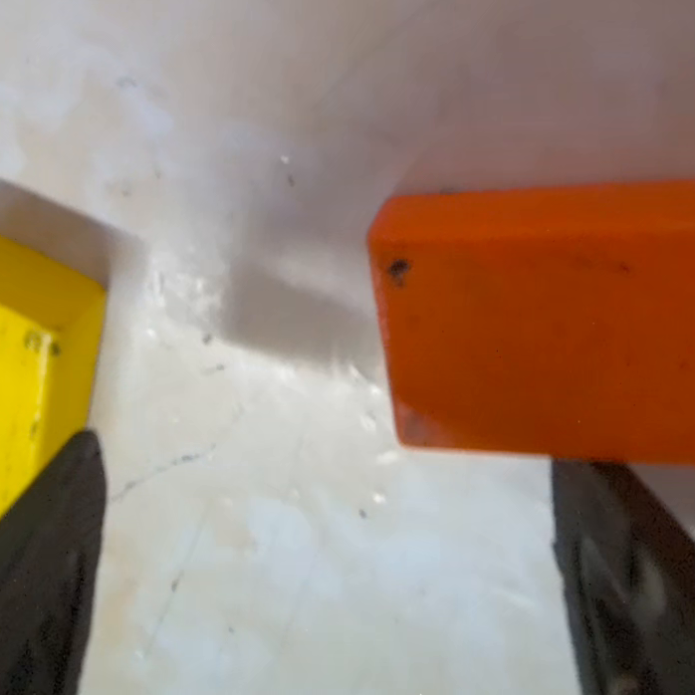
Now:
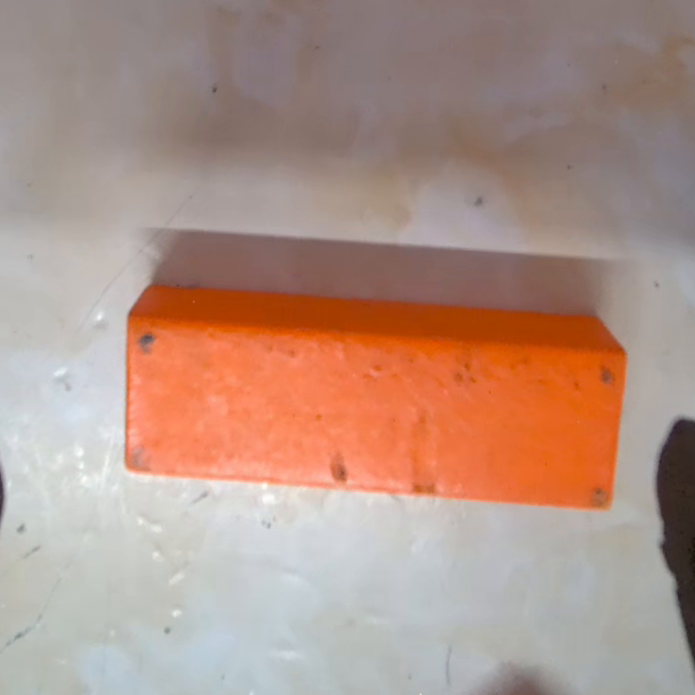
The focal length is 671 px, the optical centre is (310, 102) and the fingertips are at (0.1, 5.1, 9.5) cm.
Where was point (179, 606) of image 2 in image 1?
[383, 492]
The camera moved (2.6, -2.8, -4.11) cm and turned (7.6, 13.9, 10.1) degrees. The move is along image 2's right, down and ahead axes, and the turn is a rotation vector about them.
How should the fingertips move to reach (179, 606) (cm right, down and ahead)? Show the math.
In image 1: (383, 492)
Lens distortion: small
With the camera's turn undone = (383, 492) rotated by (-7.6, -13.9, -10.1) degrees = (301, 610)
Parallax in x = 301 - 179 = 122 px
Pixels from centre = 301 - 310 = -9 px
Depth = (focal length * move right - pixels from centre * move ahead) / parallax = (671 * 2.6 - (-9) * (-4.11)) / 122 = (1744.6 - 36.99) / 122 = 1707.61 / 122 = 14.0 cm
Right of the camera: about -2.7 cm
Down from the camera: about 9.9 cm
Offset = (right, down, depth) - fingertips = (-2.7, 9.9, 14.0) - (0.1, 5.1, 9.5) = (-2.8, 4.8, 4.5) cm
Is that point where the fingertips would close? no
